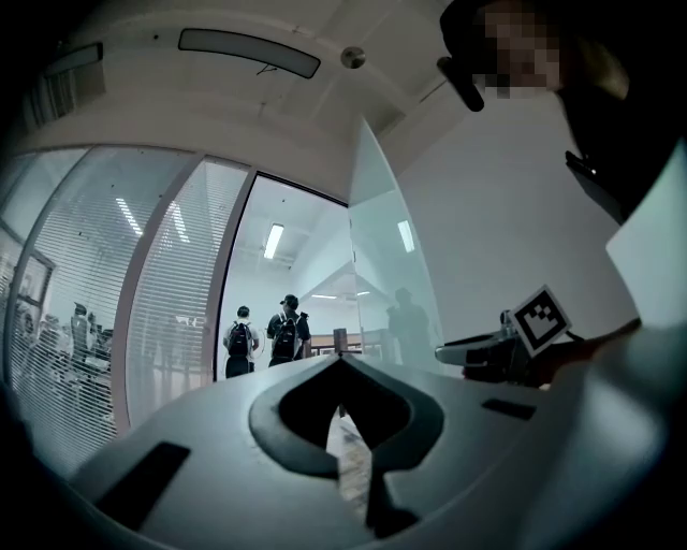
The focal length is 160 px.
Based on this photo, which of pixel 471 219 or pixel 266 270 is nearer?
pixel 471 219

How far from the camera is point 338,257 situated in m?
2.586

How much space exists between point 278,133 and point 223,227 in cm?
134.6

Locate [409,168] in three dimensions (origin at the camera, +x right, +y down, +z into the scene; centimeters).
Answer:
(60.3, -96.7, 125.5)

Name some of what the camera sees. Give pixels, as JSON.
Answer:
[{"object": "corridor", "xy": [284, 333]}, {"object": "door", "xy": [376, 269]}]

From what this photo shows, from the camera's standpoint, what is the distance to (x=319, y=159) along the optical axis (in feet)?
4.942

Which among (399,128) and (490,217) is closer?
(490,217)

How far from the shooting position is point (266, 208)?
2.874m

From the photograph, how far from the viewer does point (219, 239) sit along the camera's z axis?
762 mm

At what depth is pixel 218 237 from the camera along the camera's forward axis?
2.492 feet

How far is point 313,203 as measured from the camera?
9.771ft

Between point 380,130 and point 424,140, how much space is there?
994 mm

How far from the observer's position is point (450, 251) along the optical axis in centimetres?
93.0

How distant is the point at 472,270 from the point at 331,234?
7.880 ft

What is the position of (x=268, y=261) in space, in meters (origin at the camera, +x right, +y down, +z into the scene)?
(-2.031, -0.352, 4.194)

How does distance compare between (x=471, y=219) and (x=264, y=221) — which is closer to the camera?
(x=471, y=219)

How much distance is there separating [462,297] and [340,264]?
6.092ft

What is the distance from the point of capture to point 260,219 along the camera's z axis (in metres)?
3.058
